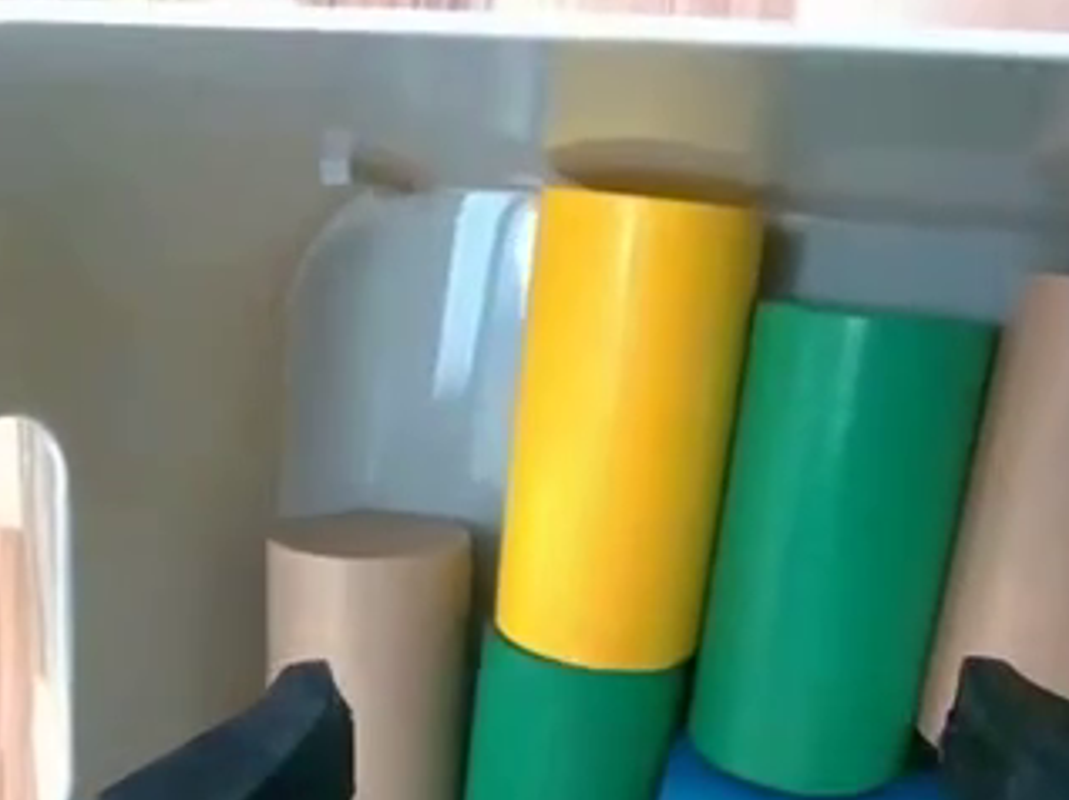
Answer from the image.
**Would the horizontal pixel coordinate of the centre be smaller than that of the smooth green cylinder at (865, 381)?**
yes

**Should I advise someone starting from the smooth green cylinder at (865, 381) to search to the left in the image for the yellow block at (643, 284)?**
yes

